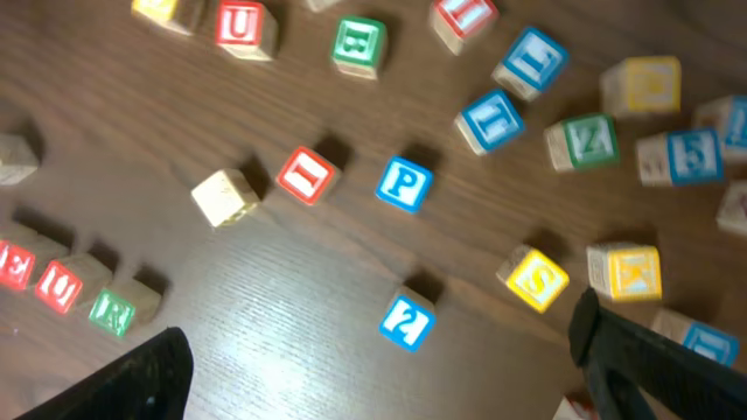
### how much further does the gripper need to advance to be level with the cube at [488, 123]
Something like 17.2 cm.

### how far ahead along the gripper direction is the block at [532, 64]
Estimated 18.3 cm.

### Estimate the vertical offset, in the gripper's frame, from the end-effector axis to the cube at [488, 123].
The gripper's vertical error to the cube at [488, 123], expressed in its own frame, is 2.0 cm up.

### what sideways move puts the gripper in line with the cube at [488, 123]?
Estimate: 7.5 cm to the right.

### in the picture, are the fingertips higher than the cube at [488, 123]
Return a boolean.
False.

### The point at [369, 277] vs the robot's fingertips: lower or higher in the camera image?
The point at [369, 277] is higher in the camera image.

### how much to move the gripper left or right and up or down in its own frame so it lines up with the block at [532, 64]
Move 10.2 cm to the right and 5.5 cm up.

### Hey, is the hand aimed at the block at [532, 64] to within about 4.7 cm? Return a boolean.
False

